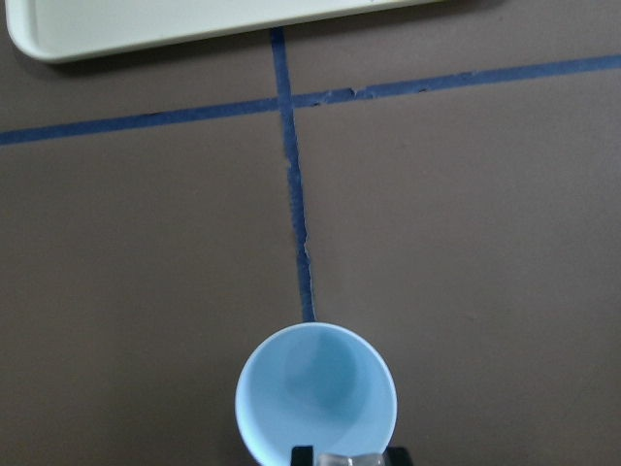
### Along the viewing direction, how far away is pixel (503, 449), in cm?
about 28.8 cm

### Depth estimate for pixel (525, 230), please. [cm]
about 30.3 cm

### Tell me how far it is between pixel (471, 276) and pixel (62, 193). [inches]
about 11.4 in

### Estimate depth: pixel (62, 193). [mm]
about 318 mm

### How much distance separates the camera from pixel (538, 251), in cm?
about 30.1 cm

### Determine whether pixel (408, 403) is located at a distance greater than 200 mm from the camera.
yes

